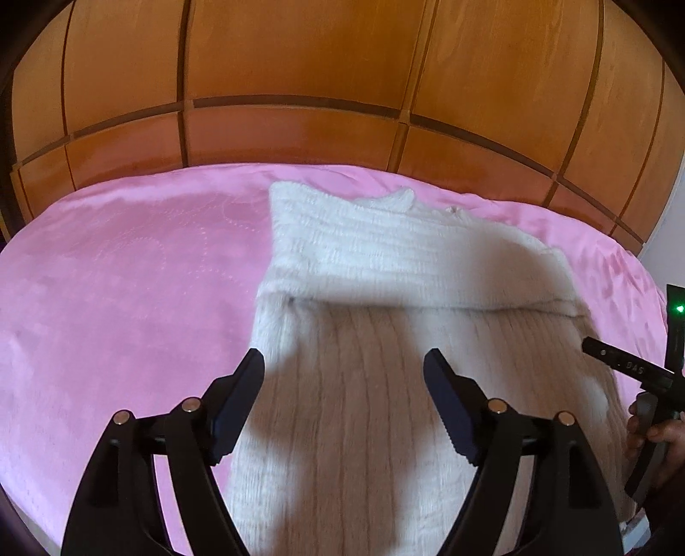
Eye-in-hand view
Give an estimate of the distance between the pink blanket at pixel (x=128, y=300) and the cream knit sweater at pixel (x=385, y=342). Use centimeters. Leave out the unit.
25.8
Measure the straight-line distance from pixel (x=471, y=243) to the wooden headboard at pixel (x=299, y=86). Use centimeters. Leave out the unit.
35.6
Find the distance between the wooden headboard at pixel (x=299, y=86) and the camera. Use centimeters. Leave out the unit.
33.4
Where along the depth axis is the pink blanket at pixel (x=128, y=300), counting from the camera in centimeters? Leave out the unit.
20.8
